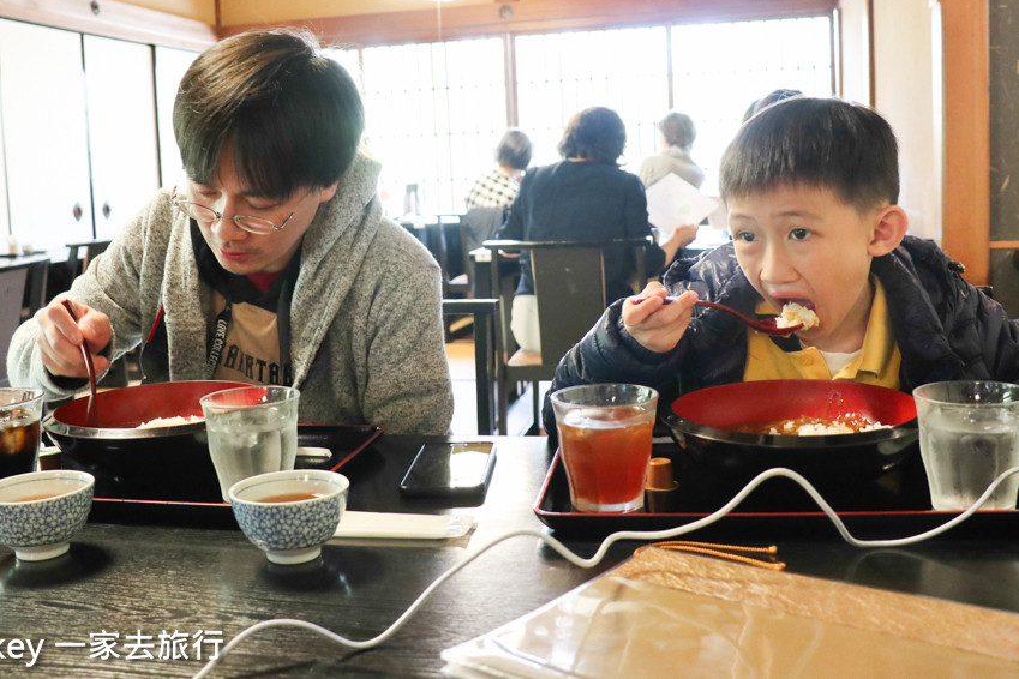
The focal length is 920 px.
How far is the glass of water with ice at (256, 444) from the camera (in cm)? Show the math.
Endpoints: (228, 389), (227, 502)
Actual size ~ 11.1 cm
Size in pixels = sqrt((228 - 227)**2 + (502 - 389)**2) = 113 px
Depth = focal length * actual size / size in pixels = 920 * 11.1 / 113 = 90.4 cm
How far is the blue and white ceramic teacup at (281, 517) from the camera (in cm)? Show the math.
Endpoints: (229, 502), (347, 502)
Actual size ~ 9.6 cm
Size in pixels = 347 - 229 = 118 px
Depth = focal length * actual size / size in pixels = 920 * 9.6 / 118 = 74.8 cm
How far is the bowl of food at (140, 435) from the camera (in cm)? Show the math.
Endpoints: (44, 427), (241, 385)
Actual size ~ 21.0 cm
Size in pixels = sqrt((241 - 44)**2 + (427 - 385)**2) = 201 px
Depth = focal length * actual size / size in pixels = 920 * 21.0 / 201 = 96.1 cm
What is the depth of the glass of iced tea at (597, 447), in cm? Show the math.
Endpoints: (604, 384), (604, 512)
Actual size ~ 11.6 cm
Size in pixels = 512 - 384 = 128 px
Depth = focal length * actual size / size in pixels = 920 * 11.6 / 128 = 83.4 cm
